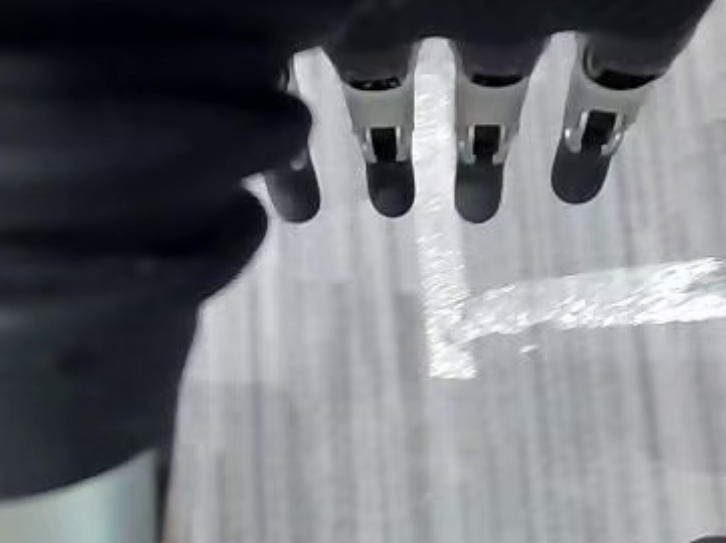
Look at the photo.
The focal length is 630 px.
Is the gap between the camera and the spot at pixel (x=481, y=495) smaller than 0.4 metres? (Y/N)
N
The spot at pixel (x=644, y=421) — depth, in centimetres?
Approximately 64.4 centimetres
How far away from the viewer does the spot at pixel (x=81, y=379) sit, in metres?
Approximately 0.068 metres
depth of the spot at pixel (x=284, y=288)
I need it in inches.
Approximately 36.1 inches
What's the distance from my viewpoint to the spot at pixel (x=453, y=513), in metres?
Approximately 0.757 metres
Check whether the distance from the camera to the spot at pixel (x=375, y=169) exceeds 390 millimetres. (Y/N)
N
